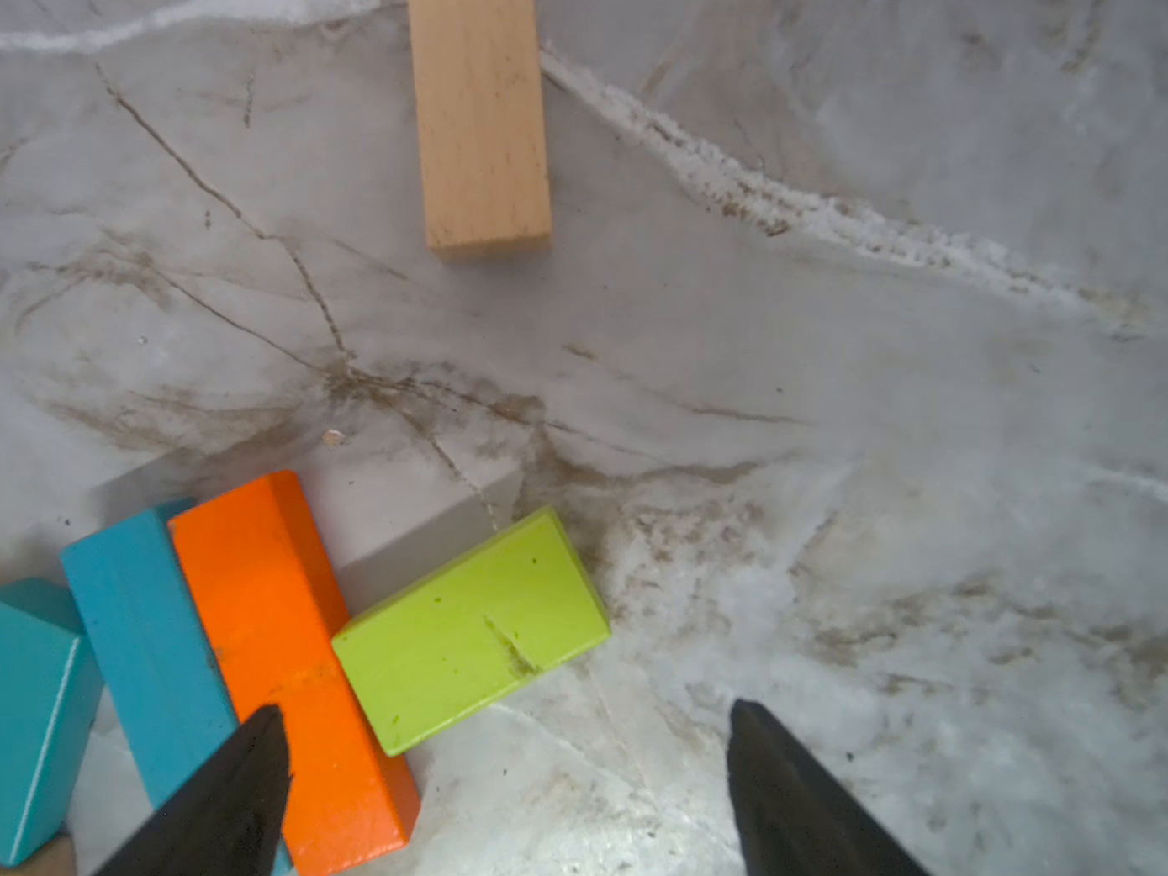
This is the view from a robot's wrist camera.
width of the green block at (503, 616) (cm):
3.1
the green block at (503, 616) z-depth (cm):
13.0
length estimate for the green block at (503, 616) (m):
0.061
